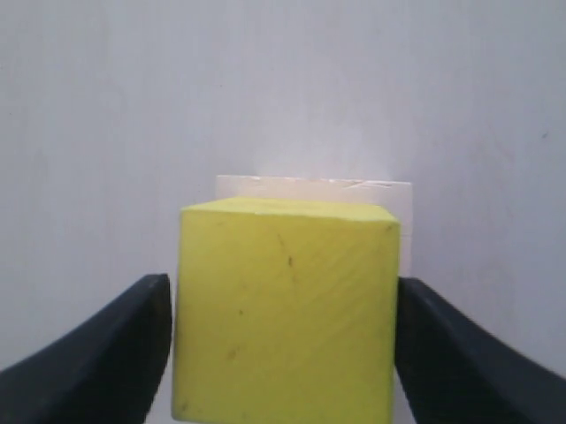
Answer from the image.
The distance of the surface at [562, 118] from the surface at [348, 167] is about 11cm.
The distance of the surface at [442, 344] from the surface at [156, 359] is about 7cm.
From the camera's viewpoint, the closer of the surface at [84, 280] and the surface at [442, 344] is the surface at [442, 344].
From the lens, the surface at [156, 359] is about 11cm away.
